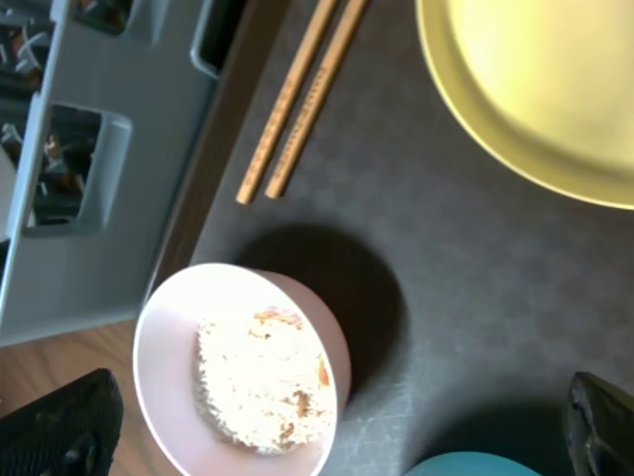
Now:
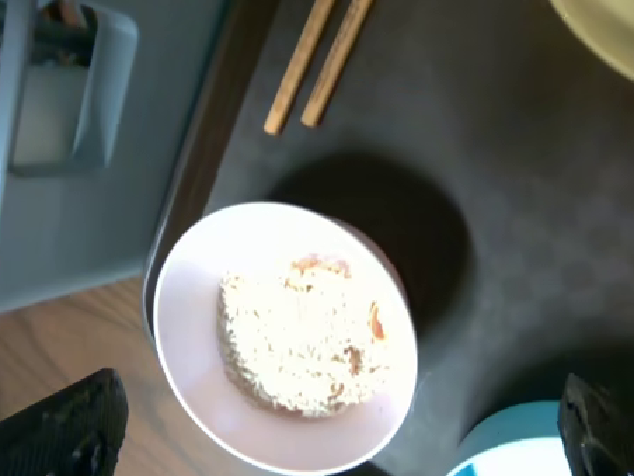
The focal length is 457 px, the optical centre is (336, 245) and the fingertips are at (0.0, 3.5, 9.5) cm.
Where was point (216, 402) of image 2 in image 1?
[185, 435]
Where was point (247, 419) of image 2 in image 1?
[211, 452]
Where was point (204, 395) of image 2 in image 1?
[175, 428]
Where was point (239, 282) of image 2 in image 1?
[213, 328]
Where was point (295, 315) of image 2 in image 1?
[255, 359]
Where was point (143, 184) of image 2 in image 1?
[136, 243]
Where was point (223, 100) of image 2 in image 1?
[206, 175]
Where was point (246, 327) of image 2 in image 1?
[215, 369]
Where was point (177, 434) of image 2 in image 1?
[158, 465]
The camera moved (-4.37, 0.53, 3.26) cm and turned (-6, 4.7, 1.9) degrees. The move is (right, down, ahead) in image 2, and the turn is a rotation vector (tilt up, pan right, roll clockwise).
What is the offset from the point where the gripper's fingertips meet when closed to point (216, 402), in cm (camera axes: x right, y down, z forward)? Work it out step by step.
In image 1: (185, 435)
Lens distortion: small
Without the rotation = (185, 435) rotated by (6, -4.7, -1.9) degrees = (154, 391)
Shift in x = 154 - 216 = -62 px
Pixels from centre = 154 - 336 = -182 px
Depth = (focal length · move right - pixels from centre · move ahead) / shift = (457 · (-4.37) - (-182) · 3.26) / (-62) = (-1997.09 - (-593.32)) / (-62) = -1403.77 / (-62) = 22.6 cm
Right of the camera = (x - centre x) · depth / focal length = (216 - 336) · 22.6 / 457 = -5.9 cm
Down from the camera = (y - centre y) · depth / focal length = (402 - 245) · 22.6 / 457 = 7.8 cm
Offset = (right, down, depth) - fingertips = (-5.9, 7.8, 22.6) - (0.0, 3.5, 9.5) = (-5.9, 4.3, 13.1) cm
Would closing now pinch that exact spot? no
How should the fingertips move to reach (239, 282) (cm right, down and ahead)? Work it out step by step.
In image 1: (213, 328)
Lens distortion: small
Without the rotation = (213, 328) rotated by (6, -4.7, -1.9) degrees = (176, 285)
Shift in x = 176 - 239 = -63 px
Pixels from centre = 176 - 336 = -160 px
Depth = (focal length · move right - pixels from centre · move ahead) / shift = (457 · (-4.37) - (-160) · 3.26) / (-63) = (-1997.09 - (-521.6)) / (-63) = -1475.49 / (-63) = 23.4 cm
Right of the camera = (x - centre x) · depth / focal length = (239 - 336) · 23.4 / 457 = -5.0 cm
Down from the camera = (y - centre y) · depth / focal length = (282 - 245) · 23.4 / 457 = 1.9 cm
Offset = (right, down, depth) - fingertips = (-5.0, 1.9, 23.4) - (0.0, 3.5, 9.5) = (-5.0, -1.6, 13.9) cm
Would closing now pinch that exact spot? no
